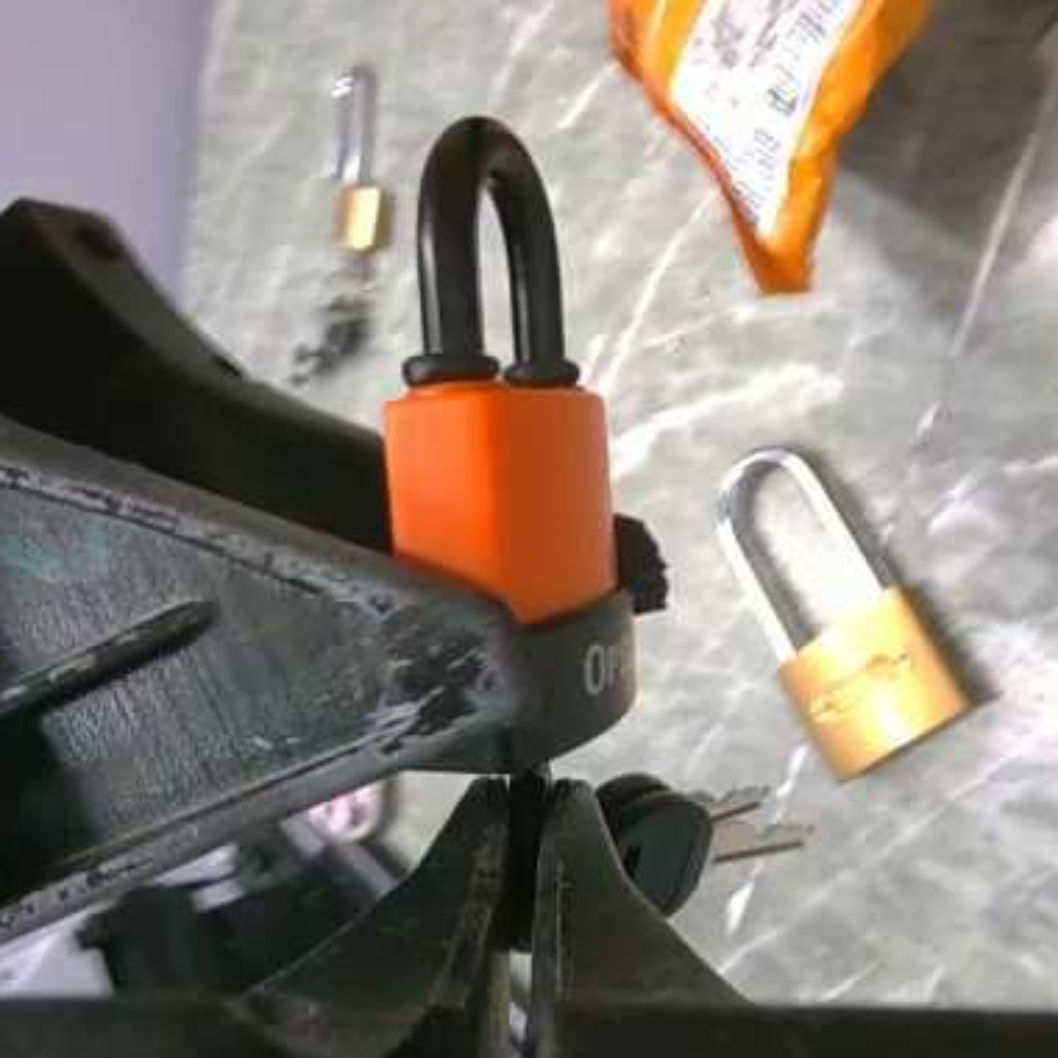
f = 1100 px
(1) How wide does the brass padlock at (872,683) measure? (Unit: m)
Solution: 0.050m.
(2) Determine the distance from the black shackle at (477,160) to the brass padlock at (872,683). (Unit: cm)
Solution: 25.8cm.
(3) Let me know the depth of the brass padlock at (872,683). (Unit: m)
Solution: 0.349m.
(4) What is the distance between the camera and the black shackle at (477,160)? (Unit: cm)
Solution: 12.3cm.
